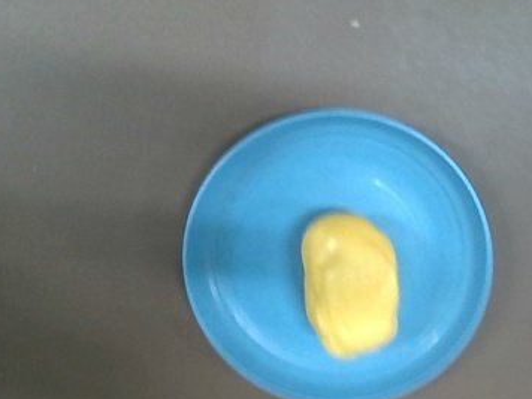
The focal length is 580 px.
The yellow potato is approximately 56 millimeters in width.
Taking its longest dimension, the yellow potato measures about 87 millimeters.
The estimated depth of the yellow potato from the camera is 341 millimeters.
